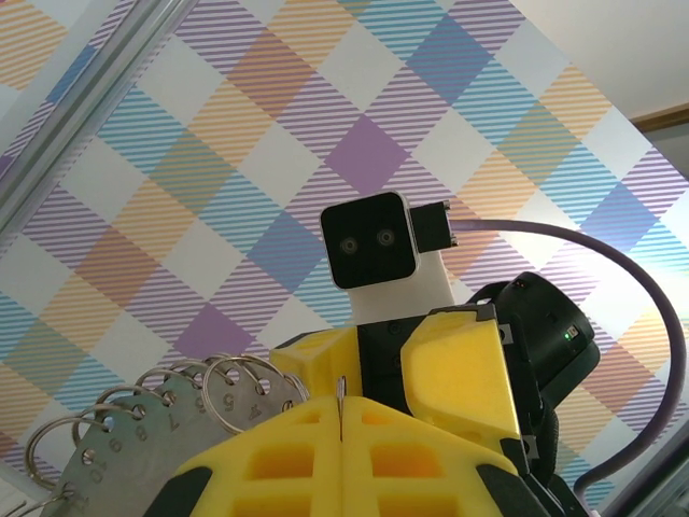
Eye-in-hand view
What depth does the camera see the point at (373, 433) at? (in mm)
Approximately 73 mm.
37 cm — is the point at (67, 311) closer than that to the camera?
no
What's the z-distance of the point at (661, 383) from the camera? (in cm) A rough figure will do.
The depth is 67 cm.
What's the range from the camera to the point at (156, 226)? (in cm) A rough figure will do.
60 cm, roughly.
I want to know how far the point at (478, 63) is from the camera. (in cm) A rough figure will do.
Its depth is about 59 cm.
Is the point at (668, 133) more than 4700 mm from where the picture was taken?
no
